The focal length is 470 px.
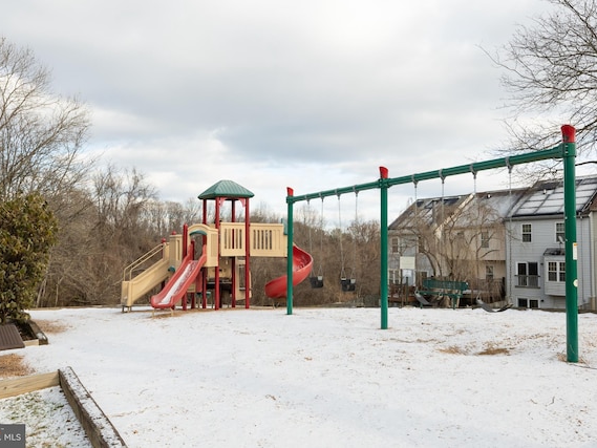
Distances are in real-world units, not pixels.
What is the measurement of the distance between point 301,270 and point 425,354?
8847mm

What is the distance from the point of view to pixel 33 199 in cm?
933

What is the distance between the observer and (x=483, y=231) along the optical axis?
25.2m

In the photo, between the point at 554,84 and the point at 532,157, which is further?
the point at 554,84

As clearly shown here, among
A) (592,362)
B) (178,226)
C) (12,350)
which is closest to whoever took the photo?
(592,362)

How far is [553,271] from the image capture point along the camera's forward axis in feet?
86.0

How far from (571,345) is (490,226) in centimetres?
1946

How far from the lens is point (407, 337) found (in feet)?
28.4

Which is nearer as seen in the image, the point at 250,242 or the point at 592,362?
the point at 592,362

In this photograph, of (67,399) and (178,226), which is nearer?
(67,399)

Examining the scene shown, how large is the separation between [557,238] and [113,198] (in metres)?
32.9

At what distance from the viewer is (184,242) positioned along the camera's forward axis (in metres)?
14.4

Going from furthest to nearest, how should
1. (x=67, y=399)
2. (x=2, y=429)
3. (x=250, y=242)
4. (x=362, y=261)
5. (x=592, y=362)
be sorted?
(x=362, y=261) → (x=250, y=242) → (x=592, y=362) → (x=67, y=399) → (x=2, y=429)

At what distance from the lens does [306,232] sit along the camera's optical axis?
104ft

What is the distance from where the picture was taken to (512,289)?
27967 mm

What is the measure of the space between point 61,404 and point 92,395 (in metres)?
0.38

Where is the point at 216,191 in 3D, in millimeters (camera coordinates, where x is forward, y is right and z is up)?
(14986, -2634, 1044)

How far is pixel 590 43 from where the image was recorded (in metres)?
10.1

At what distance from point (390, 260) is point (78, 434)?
28.8 metres

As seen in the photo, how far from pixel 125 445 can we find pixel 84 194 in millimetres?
22984

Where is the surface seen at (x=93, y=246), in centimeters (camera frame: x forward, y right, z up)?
(2595, -1145, -124)

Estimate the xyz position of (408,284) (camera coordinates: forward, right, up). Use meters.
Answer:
(30.22, 7.06, -3.91)

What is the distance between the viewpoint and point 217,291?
1458 cm
